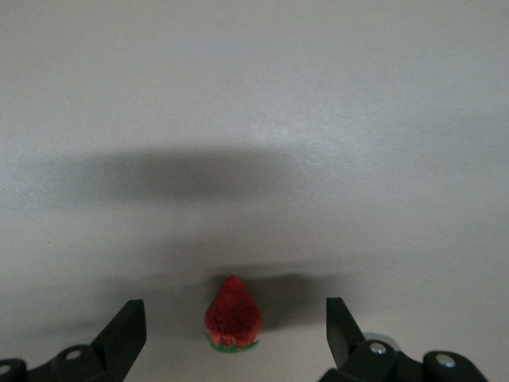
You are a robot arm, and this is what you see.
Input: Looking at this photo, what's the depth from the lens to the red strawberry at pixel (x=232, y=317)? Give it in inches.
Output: 6.6 inches
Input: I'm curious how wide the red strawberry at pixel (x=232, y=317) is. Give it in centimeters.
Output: 3.0 centimeters
